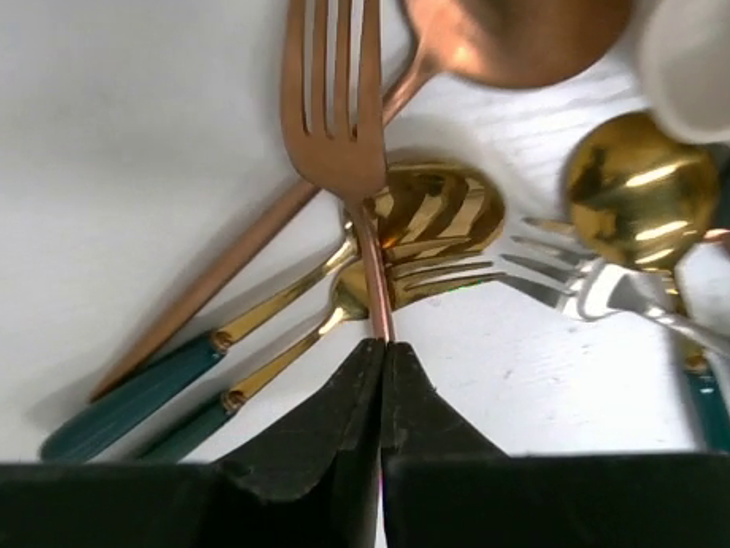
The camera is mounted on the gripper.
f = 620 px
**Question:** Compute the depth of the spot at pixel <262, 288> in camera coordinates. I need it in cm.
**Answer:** 19.5 cm

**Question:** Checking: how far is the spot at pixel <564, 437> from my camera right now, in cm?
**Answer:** 24.5 cm

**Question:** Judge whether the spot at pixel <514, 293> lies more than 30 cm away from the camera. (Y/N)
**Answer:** N

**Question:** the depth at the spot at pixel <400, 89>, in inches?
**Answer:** 6.0 in

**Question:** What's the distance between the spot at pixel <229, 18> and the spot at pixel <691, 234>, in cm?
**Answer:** 13.7 cm

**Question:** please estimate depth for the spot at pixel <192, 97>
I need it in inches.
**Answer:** 6.2 in

